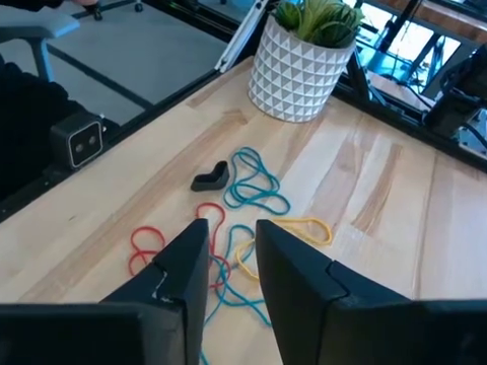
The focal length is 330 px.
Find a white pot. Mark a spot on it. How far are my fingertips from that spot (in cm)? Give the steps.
Where the fingertips would meet: pixel (240, 236), depth ≈ 10.9 cm
White pot: pixel (298, 67), depth ≈ 44.8 cm
Ahead = object depth - fingertip depth = 44.8 - 10.9 = 33.9 cm
Right of the fingertips ≈ 11.2 cm
Down from the fingertips ≈ -17.2 cm
Total distance = √(ahead² + right² + down²) = √(33.9² + 11.2² + (-17.2)²) = 39.6 cm
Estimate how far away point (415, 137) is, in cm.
56.6
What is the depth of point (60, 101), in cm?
64.9
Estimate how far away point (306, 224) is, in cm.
38.2
